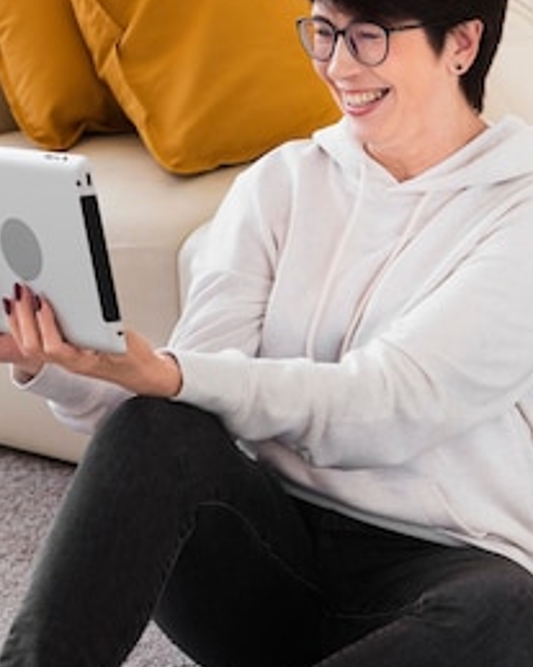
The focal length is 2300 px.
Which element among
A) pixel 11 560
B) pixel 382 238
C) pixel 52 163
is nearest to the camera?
pixel 52 163

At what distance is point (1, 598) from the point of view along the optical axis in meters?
2.56

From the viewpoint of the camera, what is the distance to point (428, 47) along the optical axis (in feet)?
6.73

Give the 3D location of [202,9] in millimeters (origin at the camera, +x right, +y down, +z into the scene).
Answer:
(-81, -409, 2894)

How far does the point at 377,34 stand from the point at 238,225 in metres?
0.26

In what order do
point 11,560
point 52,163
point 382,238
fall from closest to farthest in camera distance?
point 52,163
point 382,238
point 11,560

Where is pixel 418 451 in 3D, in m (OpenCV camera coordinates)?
(0.13, 0.10, 2.03)

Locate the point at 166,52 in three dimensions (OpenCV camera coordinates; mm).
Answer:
(-126, -353, 2885)

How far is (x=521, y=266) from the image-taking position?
2.03m

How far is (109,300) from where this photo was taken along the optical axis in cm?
185

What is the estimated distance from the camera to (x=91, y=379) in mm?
2024

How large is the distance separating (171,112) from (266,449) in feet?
2.76

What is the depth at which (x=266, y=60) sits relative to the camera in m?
2.88

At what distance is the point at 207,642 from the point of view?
6.98 feet

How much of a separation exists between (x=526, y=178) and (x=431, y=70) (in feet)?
0.43

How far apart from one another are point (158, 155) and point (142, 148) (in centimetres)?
14

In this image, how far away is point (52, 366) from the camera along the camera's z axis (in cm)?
202

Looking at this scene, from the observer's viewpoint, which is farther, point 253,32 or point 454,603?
point 253,32

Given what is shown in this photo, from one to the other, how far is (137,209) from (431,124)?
72 cm

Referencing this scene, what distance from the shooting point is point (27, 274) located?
6.19 feet

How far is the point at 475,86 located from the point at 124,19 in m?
0.88

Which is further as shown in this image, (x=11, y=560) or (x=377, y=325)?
(x=11, y=560)

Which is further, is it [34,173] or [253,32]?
[253,32]
